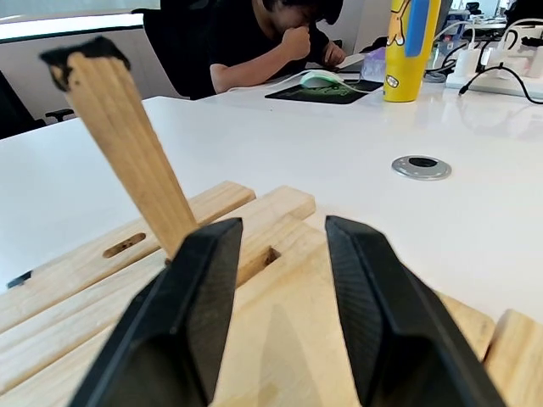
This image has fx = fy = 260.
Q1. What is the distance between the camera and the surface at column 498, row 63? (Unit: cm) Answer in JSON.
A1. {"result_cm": 52.9}

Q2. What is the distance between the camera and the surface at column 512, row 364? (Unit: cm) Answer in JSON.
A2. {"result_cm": 9.8}

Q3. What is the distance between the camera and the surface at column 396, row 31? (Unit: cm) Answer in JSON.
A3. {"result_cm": 47.0}

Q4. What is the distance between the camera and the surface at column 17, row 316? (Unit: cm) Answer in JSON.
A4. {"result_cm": 14.3}

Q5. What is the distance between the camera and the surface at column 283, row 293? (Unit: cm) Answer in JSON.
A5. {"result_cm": 13.4}

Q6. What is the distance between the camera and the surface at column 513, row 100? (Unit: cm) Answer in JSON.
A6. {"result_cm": 47.3}

